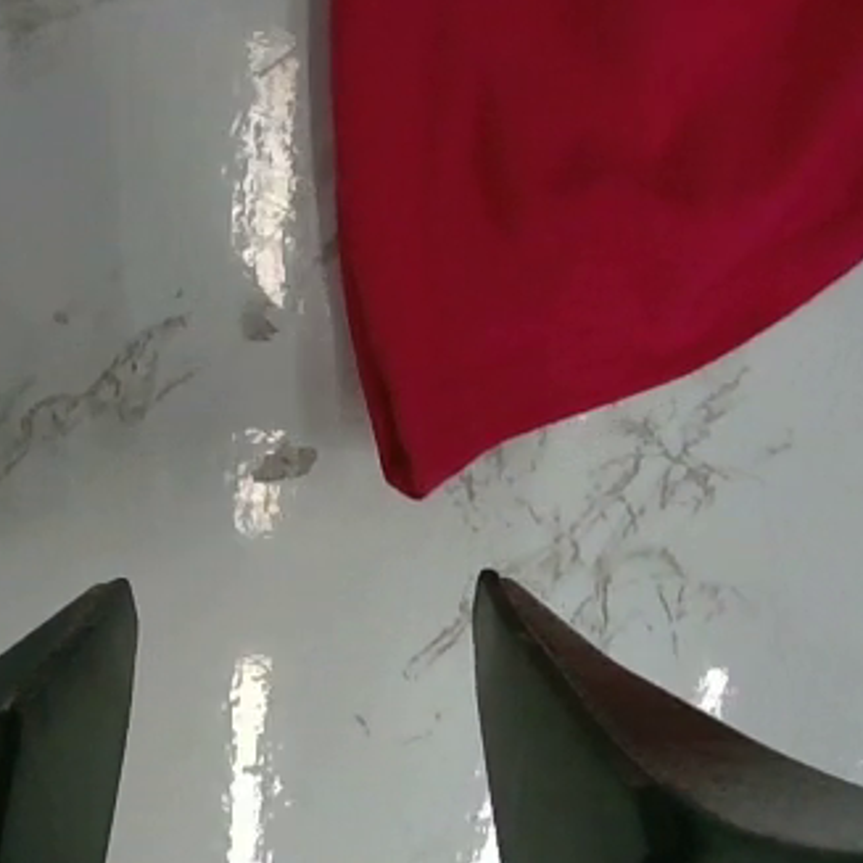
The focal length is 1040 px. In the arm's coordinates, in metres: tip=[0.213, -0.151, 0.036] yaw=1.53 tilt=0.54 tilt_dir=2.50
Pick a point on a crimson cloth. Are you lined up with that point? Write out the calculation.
Crimson cloth: at (650, 80)
Spot straight below the gripper: (244, 519)
Gap right in the image ≈ 0.066 m
Gap up in the image ≈ 0.069 m
Image right, in the arm's axes = (cos(yaw), sin(yaw)) = (cos(1.53), sin(1.53)) = (0.041, 0.999)
Image up, in the arm's axes = (-sin(yaw), cos(yaw)) = (-0.999, 0.041)
Move = gap right * image right + gap up * image up = 0.066 * (0.041, 0.999) + 0.069 * (-0.999, 0.041) = (-0.066, 0.069) m
New position = tip + move = (0.213, -0.151) + (-0.066, 0.069) = (0.147, -0.082) m
Length of the move = sqrt((-0.066)^2 + 0.069^2) = 0.095 m
Lined up (within 0.02 m)? 0.095 >= 0.02, so no
